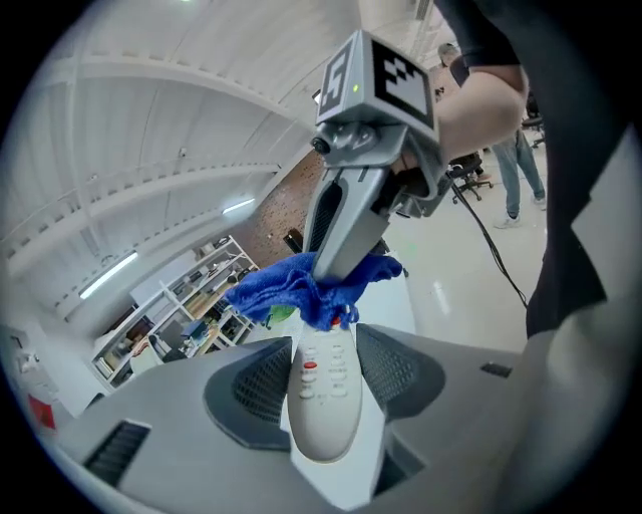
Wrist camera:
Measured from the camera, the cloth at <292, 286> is 11.8 cm away.
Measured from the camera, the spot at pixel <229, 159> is 235.7 cm away.
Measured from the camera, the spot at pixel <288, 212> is 466.2 cm away.
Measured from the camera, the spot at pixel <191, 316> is 208.5 cm away.
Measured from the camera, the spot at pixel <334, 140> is 10.2 cm away.
